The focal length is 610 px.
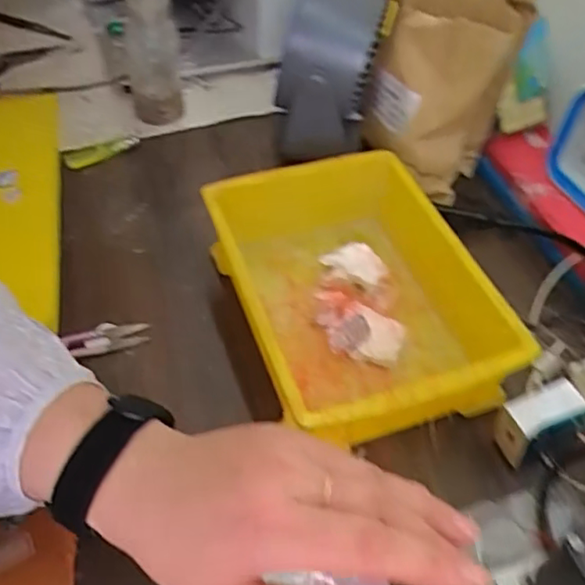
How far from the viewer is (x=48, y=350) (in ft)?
1.07

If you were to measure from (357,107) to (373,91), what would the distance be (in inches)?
0.97

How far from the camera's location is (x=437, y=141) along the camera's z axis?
0.58 m

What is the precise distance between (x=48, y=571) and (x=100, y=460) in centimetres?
13.4

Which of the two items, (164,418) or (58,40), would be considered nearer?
(164,418)

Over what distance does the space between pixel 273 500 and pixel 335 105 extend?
488 millimetres

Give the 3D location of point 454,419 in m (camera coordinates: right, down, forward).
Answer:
(0.120, 0.095, 0.453)

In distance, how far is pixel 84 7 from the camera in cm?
81.4

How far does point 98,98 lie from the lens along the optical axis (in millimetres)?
711

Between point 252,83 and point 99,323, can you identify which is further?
point 252,83

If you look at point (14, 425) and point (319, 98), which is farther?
point (319, 98)

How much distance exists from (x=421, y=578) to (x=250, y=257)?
1.143 feet

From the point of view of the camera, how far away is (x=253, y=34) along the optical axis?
780 millimetres

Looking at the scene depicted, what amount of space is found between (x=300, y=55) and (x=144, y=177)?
20.3 cm

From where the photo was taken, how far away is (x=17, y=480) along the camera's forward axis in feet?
0.96

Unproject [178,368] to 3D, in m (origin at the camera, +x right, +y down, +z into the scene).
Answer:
(-0.094, 0.063, 0.500)

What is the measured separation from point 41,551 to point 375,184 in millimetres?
403

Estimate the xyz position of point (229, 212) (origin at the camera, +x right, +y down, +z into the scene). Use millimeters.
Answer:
(-55, -70, 531)

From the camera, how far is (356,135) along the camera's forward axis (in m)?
0.70

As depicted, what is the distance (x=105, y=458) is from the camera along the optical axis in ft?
0.94

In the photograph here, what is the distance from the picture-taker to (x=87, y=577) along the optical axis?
0.38 metres

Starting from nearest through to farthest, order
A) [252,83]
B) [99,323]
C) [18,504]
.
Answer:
[18,504], [99,323], [252,83]

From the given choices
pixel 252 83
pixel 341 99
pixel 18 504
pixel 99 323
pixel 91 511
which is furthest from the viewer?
pixel 252 83
